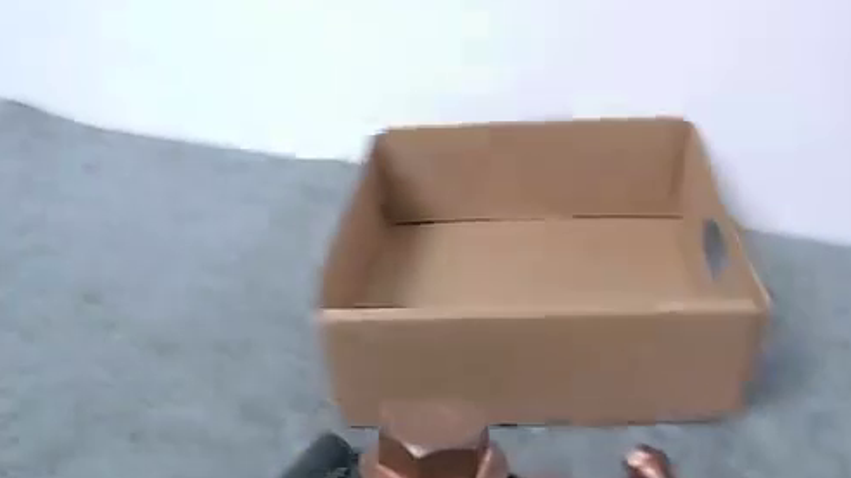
Operator: Find the true width of the cardboard box @ <538, 371>. Answer in meters. No need to be exact. Answer in JSON.
Robot: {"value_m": 0.20}
Operator: What distance separates the cardboard box @ <538, 371> from the copper bolt @ <431, 463>? Answer in meters. No need to be exact. Answer in JSON.
Robot: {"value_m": 0.22}
Operator: Say the depth of the copper bolt @ <431, 463>. Answer in meters. No need to be exact. Answer in JSON.
Robot: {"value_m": 0.11}
